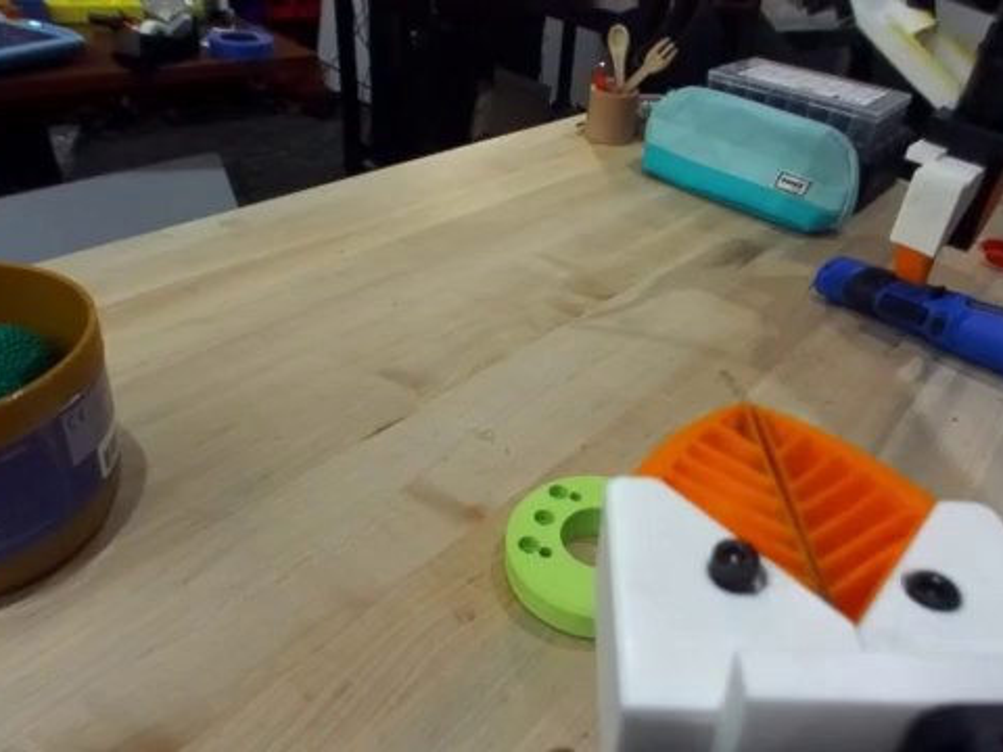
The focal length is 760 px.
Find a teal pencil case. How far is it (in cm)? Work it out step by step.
Location: (744, 153)
Endpoints: (648, 123), (858, 193)
Apparent size = sqrt((858 - 648)^2 + (193 - 123)^2) = 221 px
True size ≈ 21.6 cm
Depth = focal length * true size / apparent size = 760 * 21.6 / 221 = 74.3 cm
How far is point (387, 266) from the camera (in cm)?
56.7
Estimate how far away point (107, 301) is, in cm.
49.4
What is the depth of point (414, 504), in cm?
38.0
